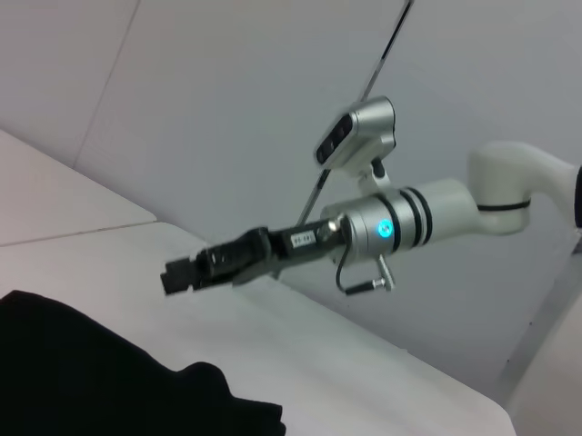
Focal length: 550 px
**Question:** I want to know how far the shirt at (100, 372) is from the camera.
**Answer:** 40.8 cm.

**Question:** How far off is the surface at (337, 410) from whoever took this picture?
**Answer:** 54.7 cm.

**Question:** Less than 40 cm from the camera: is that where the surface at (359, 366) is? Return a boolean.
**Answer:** False

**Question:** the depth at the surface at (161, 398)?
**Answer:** 41.3 cm.

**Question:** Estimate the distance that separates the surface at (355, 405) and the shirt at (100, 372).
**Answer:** 27.6 cm.

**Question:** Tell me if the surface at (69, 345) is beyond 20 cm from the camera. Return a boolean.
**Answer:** True

